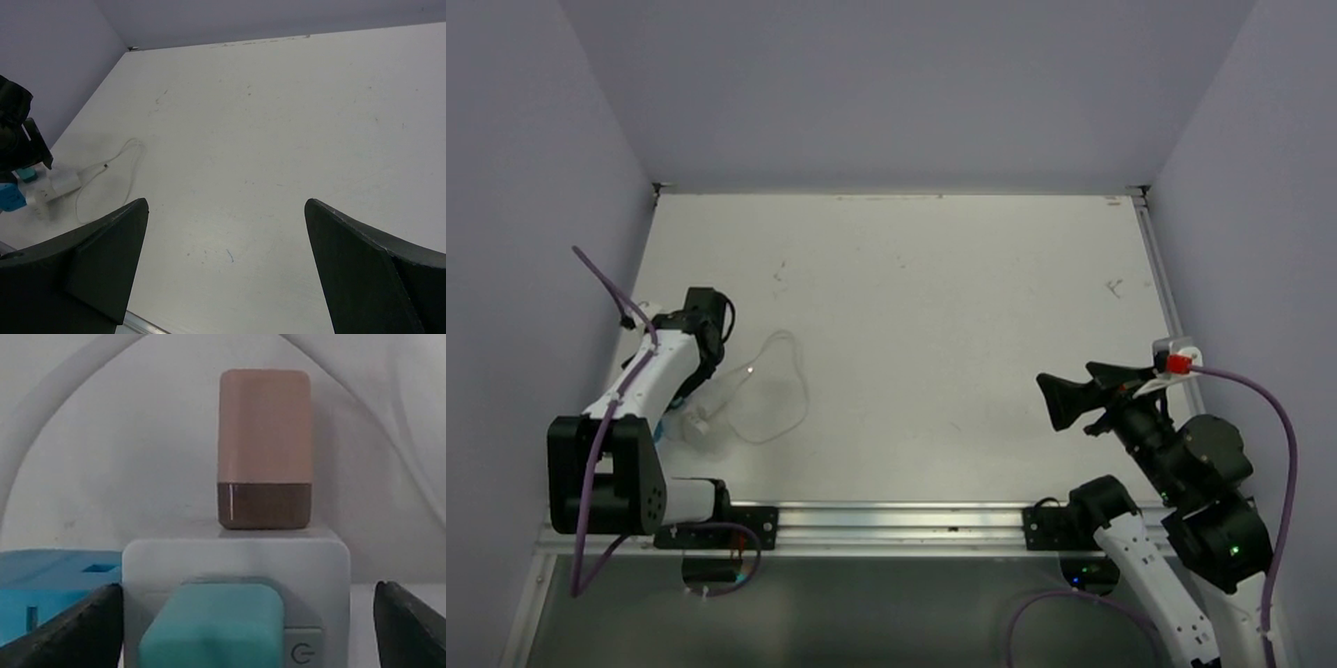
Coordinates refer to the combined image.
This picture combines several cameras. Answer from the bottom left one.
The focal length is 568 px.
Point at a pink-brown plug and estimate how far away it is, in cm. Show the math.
Pixel: (264, 446)
Opposite edges: (218, 449), (313, 449)
Size in the image = 313 - 218 = 95 px
Actual size ~ 2.6 cm
Distance = focal length * actual size / size in the image = 568 * 2.6 / 95 = 15.5 cm
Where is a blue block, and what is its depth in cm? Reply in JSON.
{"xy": [13, 597], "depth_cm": 14.8}
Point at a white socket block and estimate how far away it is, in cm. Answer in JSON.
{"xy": [310, 584], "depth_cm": 13.4}
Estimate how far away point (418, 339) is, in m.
0.20
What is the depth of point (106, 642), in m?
0.13
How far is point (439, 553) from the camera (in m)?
0.20
